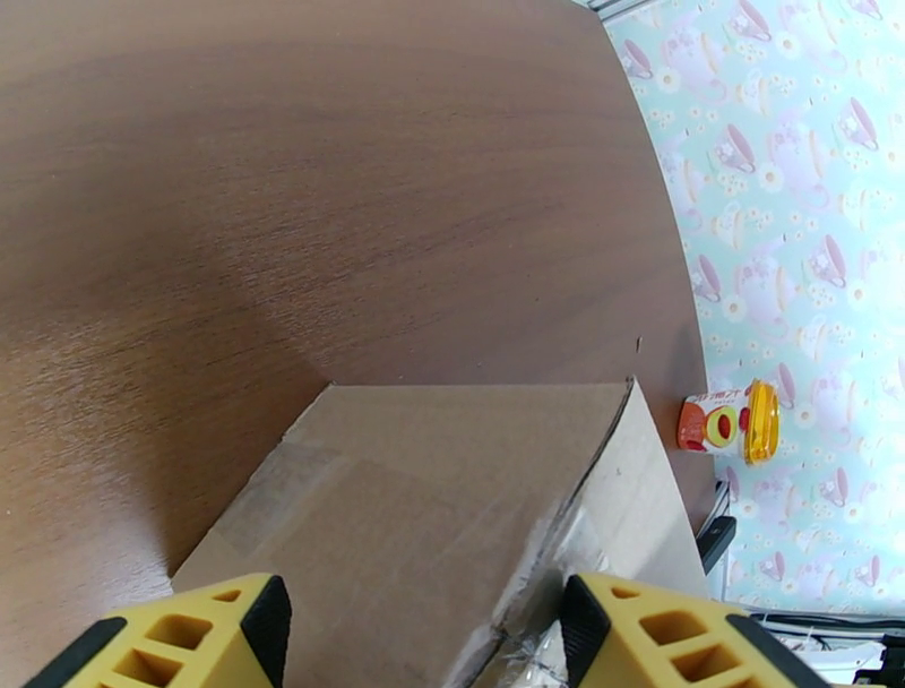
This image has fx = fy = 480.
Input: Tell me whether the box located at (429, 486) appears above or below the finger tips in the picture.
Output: above
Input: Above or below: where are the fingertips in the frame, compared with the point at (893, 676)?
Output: above
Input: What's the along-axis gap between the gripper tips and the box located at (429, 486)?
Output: 3.7 cm
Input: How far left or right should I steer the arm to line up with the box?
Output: left by 0.2 cm
